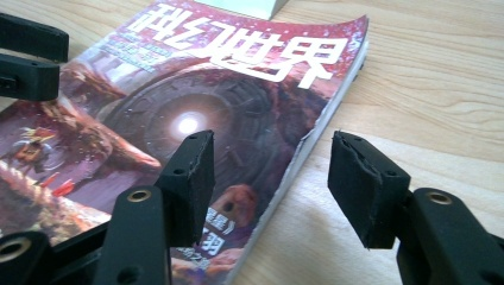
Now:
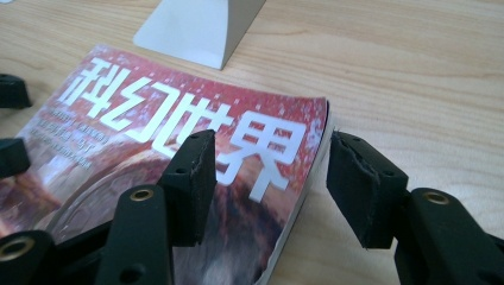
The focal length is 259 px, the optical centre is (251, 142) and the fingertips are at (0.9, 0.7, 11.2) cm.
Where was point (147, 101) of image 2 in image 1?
[207, 32]
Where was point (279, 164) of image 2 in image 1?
[325, 64]
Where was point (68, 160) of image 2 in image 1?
[134, 67]
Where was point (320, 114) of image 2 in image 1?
[360, 28]
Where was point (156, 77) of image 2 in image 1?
[214, 18]
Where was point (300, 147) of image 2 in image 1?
[342, 52]
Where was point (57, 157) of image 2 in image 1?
[124, 64]
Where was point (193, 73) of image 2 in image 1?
[247, 16]
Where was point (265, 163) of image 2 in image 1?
[312, 65]
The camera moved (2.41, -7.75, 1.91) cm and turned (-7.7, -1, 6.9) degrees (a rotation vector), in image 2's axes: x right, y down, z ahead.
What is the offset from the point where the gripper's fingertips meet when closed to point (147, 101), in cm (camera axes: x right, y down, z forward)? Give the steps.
Same point in image 1: (207, 32)
Lens distortion: small
Corrected for the turn = (207, 32) rotated by (7.7, 1, -6.9) degrees = (193, -5)
Disparity in y = -5 - 101 = -106 px
Pixels from centre = -5 - 142 = -147 px
Depth = (focal length · move down - pixels from centre · move ahead) / disparity = (259 · (-7.75) - (-147) · 1.91) / (-106) = (-2007.25 - (-280.77)) / (-106) = -1726.48 / (-106) = 16.3 cm
Right of the camera = (x - centre x) · depth / focal length = (147 - 251) · 16.3 / 259 = -6.5 cm
Down from the camera = (y - centre y) · depth / focal length = (101 - 142) · 16.3 / 259 = -2.6 cm
Offset = (right, down, depth) - fingertips = (-6.5, -2.6, 16.3) - (0.9, 0.7, 11.2) = (-7.4, -3.3, 5.1) cm
If I closed now, would that point be between the fingertips? no
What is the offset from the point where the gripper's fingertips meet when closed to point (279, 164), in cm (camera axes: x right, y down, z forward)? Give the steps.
Same point in image 1: (325, 64)
Lens distortion: small
Corrected for the turn = (325, 64) rotated by (7.7, 1, -6.9) degrees = (321, 14)
Disparity in y = 14 - 164 = -150 px
Pixels from centre = 14 - 142 = -128 px
Depth = (focal length · move down - pixels from centre · move ahead) / disparity = (259 · (-7.75) - (-128) · 1.91) / (-150) = (-2007.25 - (-244.48)) / (-150) = -1762.77 / (-150) = 11.8 cm
Right of the camera = (x - centre x) · depth / focal length = (279 - 251) · 11.8 / 259 = 1.3 cm
Down from the camera = (y - centre y) · depth / focal length = (164 - 142) · 11.8 / 259 = 1.0 cm
Offset = (right, down, depth) - fingertips = (1.3, 1.0, 11.8) - (0.9, 0.7, 11.2) = (0.4, 0.3, 0.6) cm
If I closed now, would that point be between the fingertips? yes
